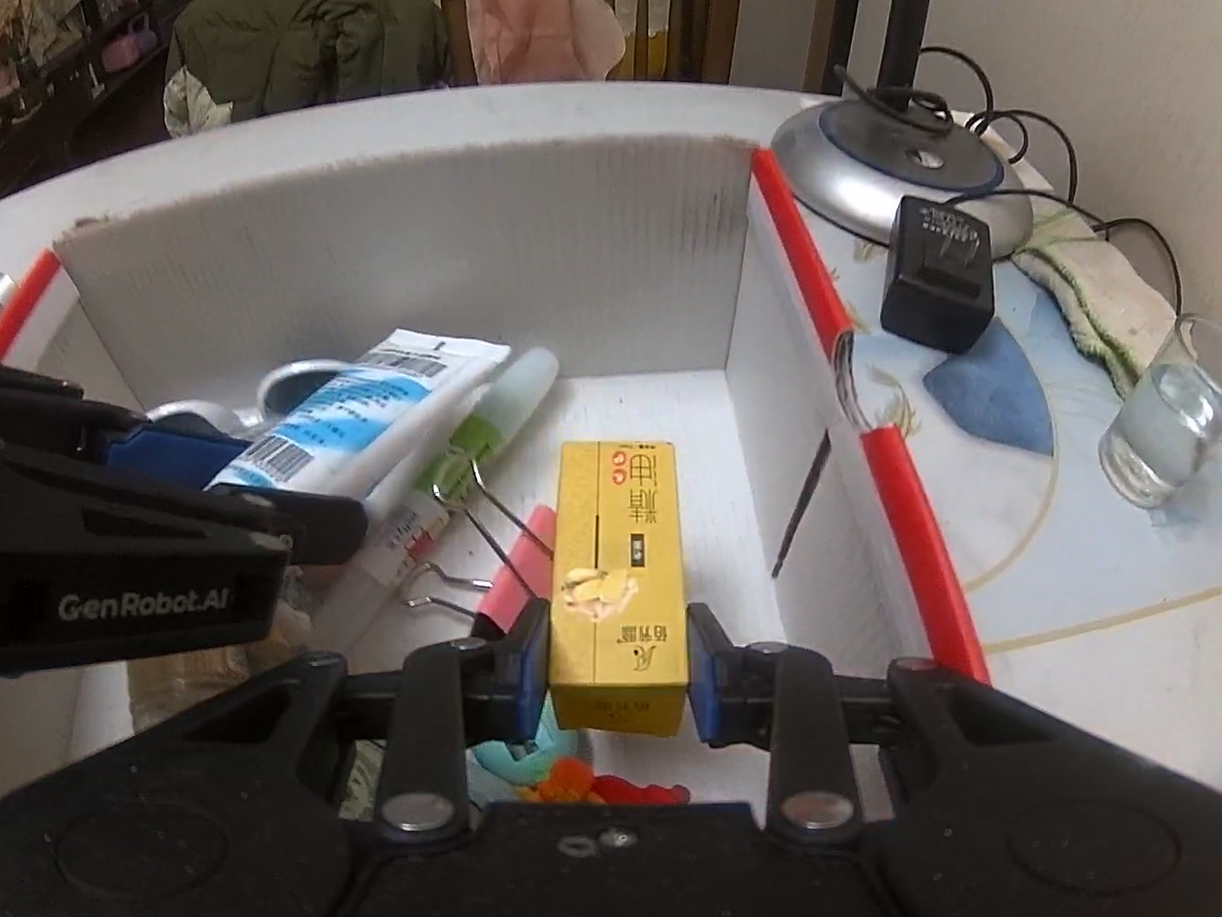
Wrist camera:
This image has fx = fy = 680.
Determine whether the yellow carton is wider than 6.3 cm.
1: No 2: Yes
1
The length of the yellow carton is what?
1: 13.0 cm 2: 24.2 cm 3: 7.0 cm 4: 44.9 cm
3
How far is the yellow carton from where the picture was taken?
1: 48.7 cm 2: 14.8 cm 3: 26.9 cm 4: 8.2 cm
2
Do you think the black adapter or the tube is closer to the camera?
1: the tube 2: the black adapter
1
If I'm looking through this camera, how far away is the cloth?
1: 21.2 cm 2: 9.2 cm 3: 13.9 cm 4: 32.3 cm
4
